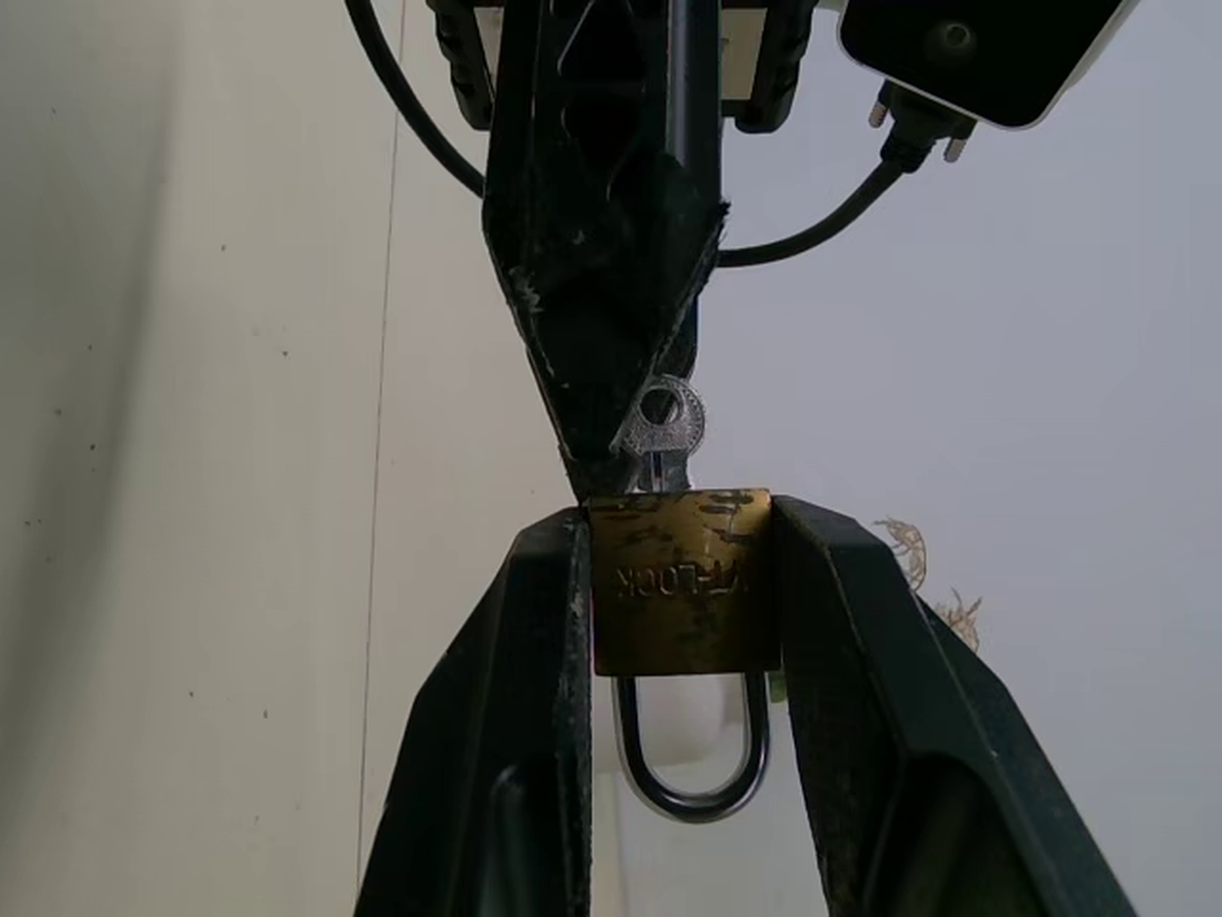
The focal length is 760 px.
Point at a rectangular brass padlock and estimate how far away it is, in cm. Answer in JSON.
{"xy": [680, 558], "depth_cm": 9.6}
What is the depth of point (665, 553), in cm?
9.6
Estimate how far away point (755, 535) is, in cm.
9.6
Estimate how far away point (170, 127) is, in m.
0.26
